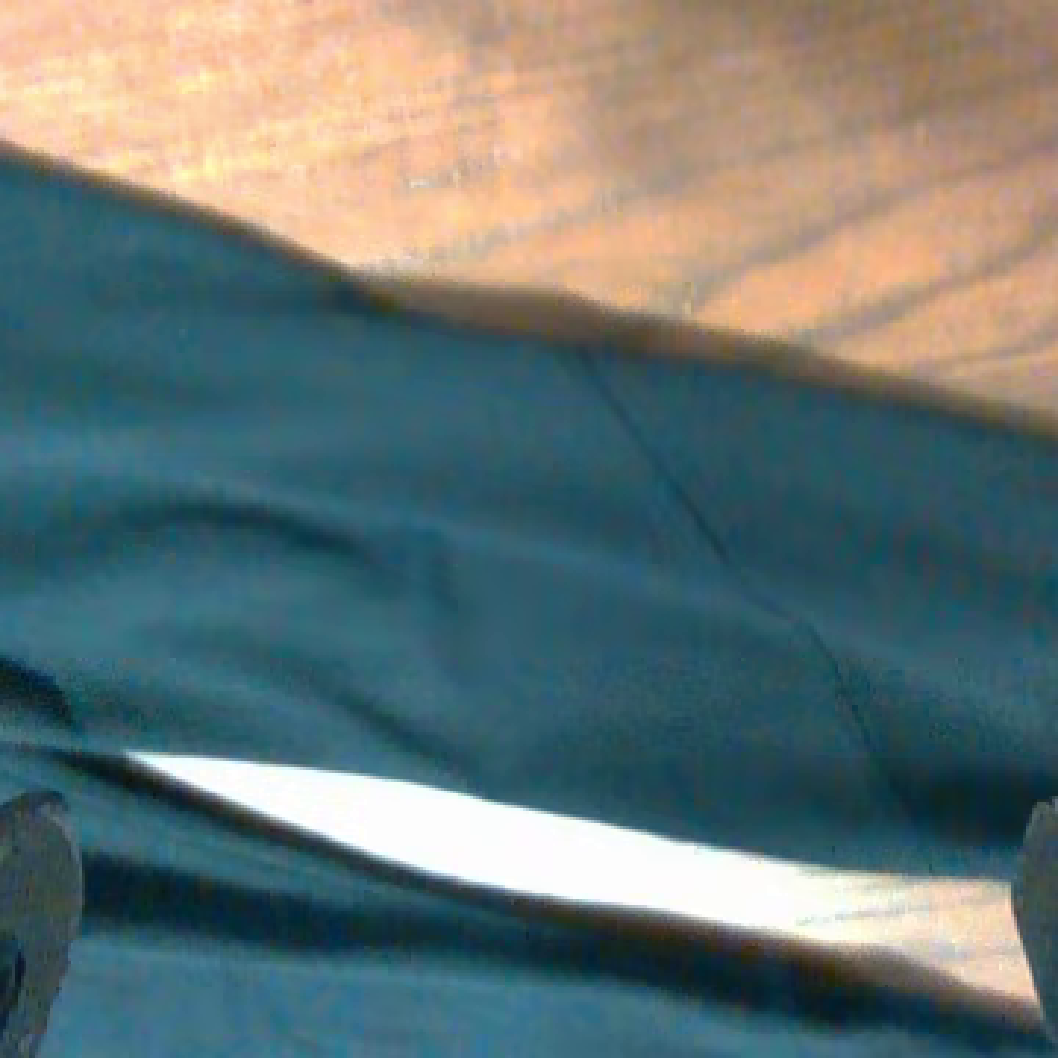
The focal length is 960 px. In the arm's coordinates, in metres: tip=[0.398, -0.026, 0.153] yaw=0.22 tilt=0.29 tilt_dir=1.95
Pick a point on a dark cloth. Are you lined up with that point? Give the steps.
Dark cloth: pixel (77, 498)
Where the gripper would land: (576, 569)
Error right in the picture ≈ -0.137 m
Error up in the picture ≈ 0.017 m
Picture right, in the arm's axes = (cos(yaw), sin(yaw)) = (cos(0.22), sin(0.22)) = (0.976, 0.218)
Picture up, in the arm's axes = (-sin(yaw), cos(yaw)) = (-0.218, 0.976)
Move = error right × picture right + error up × picture up = -0.137 × (0.976, 0.218) + 0.017 × (-0.218, 0.976) = (-0.137, -0.013) m
Goal = tip + move = (0.398, -0.026) + (-0.137, -0.013) = (0.261, -0.039) m
Length of the move = √((-0.137)² + (-0.013)²) = 0.138 m
Lined up (within 0.02 m)? 0.138 ≥ 0.02, so no
